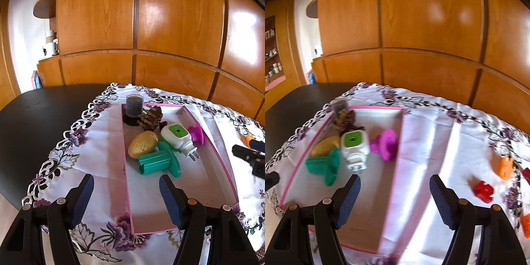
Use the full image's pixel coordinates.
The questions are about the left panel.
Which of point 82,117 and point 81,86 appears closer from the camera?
point 82,117

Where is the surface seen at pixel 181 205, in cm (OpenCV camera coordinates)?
(3.3, 4.7, 6.8)

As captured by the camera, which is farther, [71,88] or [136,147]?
[71,88]

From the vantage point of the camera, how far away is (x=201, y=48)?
0.388 meters

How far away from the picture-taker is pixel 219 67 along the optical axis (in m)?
0.418

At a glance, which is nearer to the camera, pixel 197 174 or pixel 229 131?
pixel 197 174

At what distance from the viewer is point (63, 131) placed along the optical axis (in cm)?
29.4

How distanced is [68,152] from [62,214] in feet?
0.683

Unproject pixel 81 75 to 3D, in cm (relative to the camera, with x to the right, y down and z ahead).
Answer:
(-25.3, -29.4, 56.0)

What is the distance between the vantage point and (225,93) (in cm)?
48.8

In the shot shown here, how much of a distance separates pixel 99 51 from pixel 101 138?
1.449ft

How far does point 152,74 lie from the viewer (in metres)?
0.521

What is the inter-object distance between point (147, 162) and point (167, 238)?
12.7 centimetres

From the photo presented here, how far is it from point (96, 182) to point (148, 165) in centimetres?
9.2

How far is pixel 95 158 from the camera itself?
23.3 centimetres

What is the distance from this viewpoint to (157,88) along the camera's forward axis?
0.558m

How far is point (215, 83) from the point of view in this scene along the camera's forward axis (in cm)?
47.4
